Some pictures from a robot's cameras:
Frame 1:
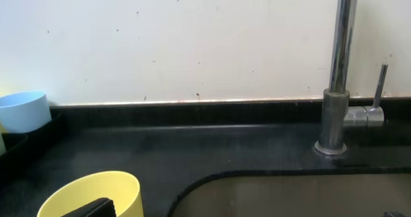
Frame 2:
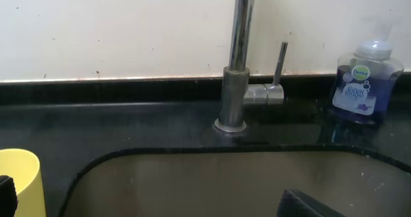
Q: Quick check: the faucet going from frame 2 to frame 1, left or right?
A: right
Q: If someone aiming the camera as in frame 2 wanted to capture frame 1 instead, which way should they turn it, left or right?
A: left
